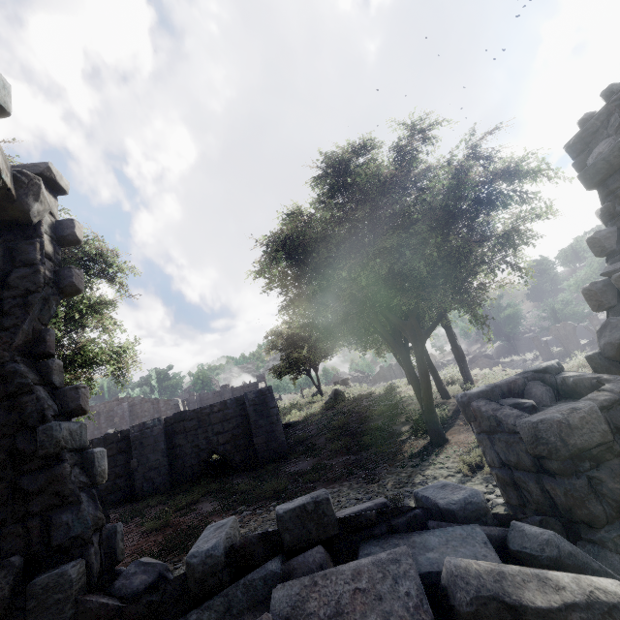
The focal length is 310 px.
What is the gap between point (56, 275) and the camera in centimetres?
423

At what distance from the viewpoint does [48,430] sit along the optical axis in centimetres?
328

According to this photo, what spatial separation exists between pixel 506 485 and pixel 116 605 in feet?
14.3

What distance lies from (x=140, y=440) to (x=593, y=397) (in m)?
15.0

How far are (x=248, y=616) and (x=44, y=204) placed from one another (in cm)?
524

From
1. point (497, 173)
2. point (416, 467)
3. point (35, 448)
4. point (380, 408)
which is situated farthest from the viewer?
point (380, 408)

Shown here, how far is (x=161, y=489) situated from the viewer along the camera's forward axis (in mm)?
12633

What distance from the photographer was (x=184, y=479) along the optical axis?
13.2 meters

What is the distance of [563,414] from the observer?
123 inches

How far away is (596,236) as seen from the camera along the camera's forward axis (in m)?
5.00

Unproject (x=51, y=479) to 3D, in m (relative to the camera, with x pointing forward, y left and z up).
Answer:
(3.18, 2.65, -1.73)

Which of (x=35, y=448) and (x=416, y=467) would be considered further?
(x=416, y=467)

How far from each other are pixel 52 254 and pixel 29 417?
7.21 feet

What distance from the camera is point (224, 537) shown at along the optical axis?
9.55ft

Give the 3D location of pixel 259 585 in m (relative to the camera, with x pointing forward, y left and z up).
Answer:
(2.54, 0.42, -2.25)

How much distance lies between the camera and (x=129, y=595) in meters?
2.82

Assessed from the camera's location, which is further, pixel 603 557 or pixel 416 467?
pixel 416 467

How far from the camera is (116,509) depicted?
37.9 feet

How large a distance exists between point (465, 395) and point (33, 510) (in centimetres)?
508

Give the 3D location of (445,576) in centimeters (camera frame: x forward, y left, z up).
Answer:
(209, -91, -180)

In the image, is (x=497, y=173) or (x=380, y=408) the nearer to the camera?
(x=497, y=173)

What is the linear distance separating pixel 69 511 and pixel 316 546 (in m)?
2.49

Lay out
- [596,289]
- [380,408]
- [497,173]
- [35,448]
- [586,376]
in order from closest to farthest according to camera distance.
[35,448] < [586,376] < [596,289] < [497,173] < [380,408]
